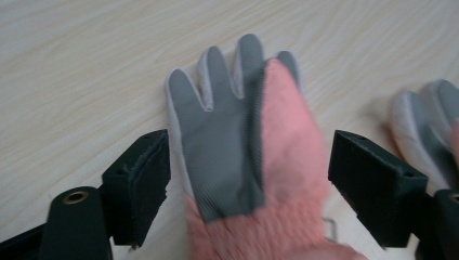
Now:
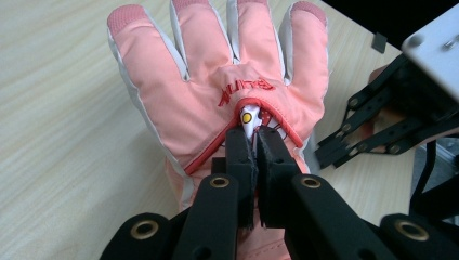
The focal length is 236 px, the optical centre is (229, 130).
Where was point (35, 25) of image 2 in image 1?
[219, 39]
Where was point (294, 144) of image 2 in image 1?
moved
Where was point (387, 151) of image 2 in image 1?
moved
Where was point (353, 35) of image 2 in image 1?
out of view
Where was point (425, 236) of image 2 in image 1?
on the gripper
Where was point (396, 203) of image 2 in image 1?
out of view
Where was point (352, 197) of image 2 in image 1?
out of view
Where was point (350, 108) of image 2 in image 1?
out of view
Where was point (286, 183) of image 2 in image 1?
on the gripper
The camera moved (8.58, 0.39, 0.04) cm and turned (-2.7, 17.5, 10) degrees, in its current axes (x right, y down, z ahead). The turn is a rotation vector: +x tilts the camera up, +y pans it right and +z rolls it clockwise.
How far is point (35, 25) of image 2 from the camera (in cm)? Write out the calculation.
Same point in image 1: (219, 39)
Lens distortion: small
With the camera's turn undone = (219, 39) rotated by (2.7, -17.5, -10) degrees = (124, 29)
Shift in x = 124 - 35 = 89 px
Pixels from centre = 124 - 229 = -105 px
Depth = (focal length * move right - pixels from centre * move ahead) / shift = (236 * 8.58 - (-105) * 0.04) / 89 = (2024.88 - (-4.2)) / 89 = 2029.08 / 89 = 22.8 cm
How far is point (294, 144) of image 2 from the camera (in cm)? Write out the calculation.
Same point in image 1: it moved, so can't triangulate
Depth by eye: about 11.4 cm
